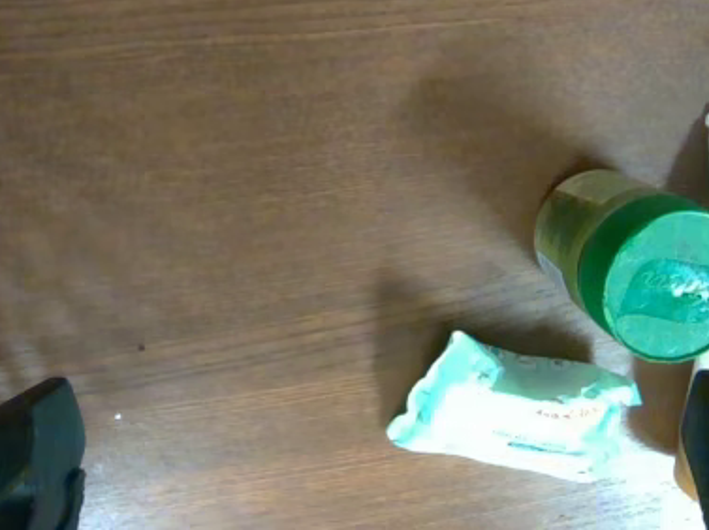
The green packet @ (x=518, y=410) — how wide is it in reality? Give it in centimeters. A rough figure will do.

6 cm

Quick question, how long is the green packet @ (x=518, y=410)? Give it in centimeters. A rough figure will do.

11 cm

